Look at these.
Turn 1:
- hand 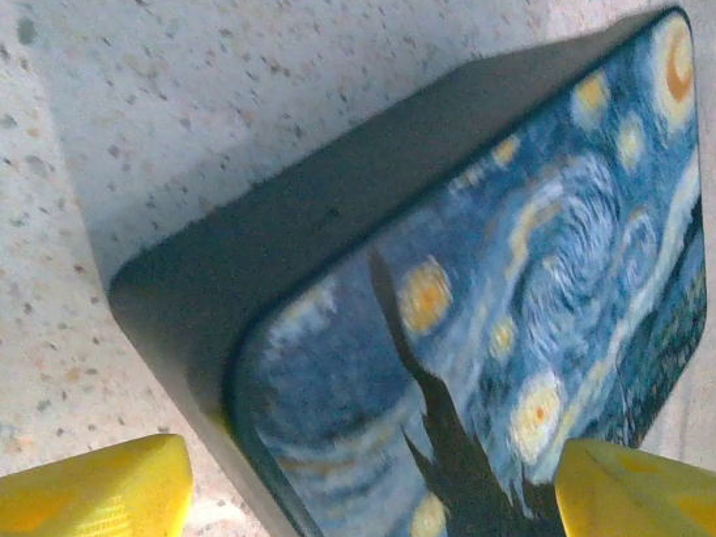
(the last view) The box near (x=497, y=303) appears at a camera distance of 11cm.
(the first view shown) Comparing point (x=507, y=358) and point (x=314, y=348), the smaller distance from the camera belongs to point (x=314, y=348).
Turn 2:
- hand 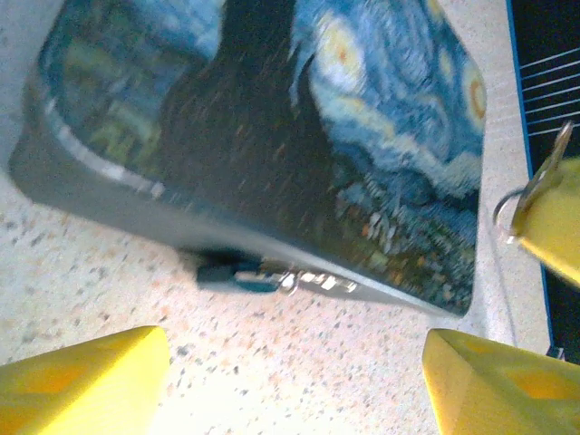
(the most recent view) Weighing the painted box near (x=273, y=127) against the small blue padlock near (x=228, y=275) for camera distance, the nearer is the painted box.
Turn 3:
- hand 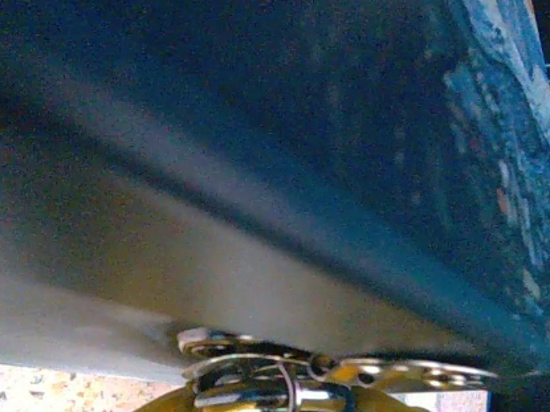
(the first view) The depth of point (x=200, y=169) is 14cm.
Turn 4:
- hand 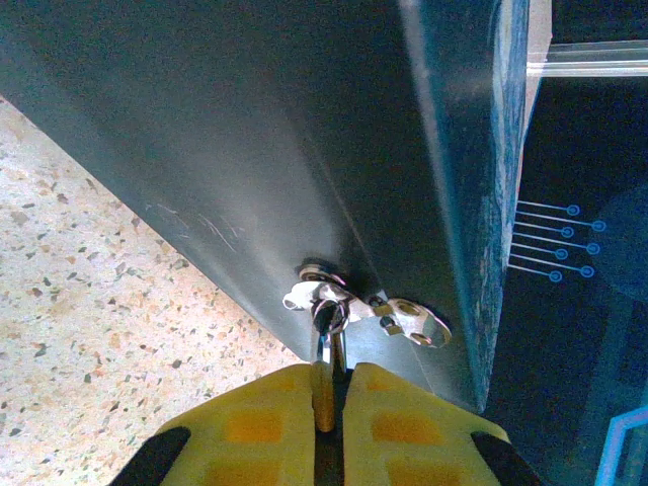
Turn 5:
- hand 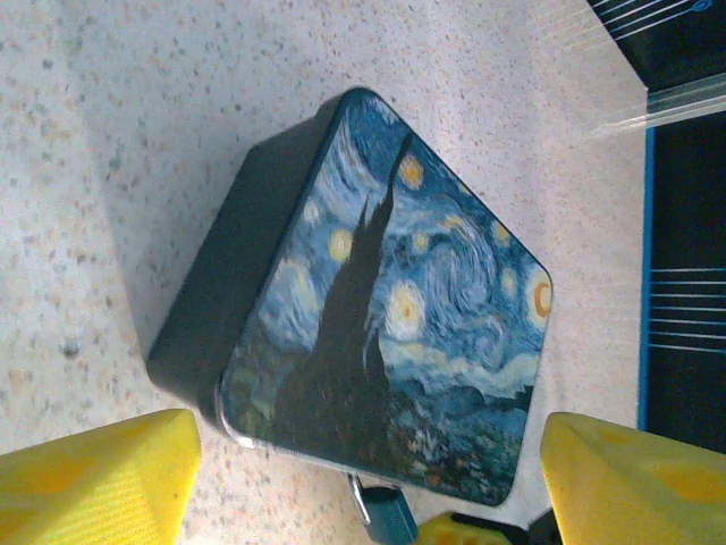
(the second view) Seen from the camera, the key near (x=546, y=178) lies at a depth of 11cm.
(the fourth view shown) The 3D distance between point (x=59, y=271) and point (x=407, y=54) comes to 10cm.
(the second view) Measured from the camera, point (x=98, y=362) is 7cm away.
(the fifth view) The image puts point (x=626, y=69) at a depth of 58cm.
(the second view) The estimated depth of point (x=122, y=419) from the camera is 7cm.
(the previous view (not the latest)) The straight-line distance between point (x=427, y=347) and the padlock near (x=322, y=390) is 4cm.
